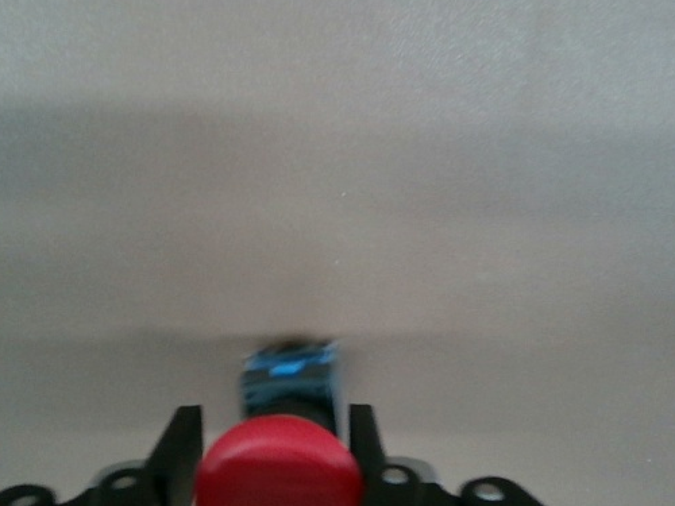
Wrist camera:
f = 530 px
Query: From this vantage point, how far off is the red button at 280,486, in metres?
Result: 0.126 m.
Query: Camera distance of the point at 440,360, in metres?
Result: The depth is 0.200 m.
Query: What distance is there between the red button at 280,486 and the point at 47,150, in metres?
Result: About 0.123 m.
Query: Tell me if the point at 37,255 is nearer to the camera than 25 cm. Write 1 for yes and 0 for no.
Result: 1
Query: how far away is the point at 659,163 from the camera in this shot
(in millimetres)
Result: About 188 mm.
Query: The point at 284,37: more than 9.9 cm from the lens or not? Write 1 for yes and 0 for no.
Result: 1
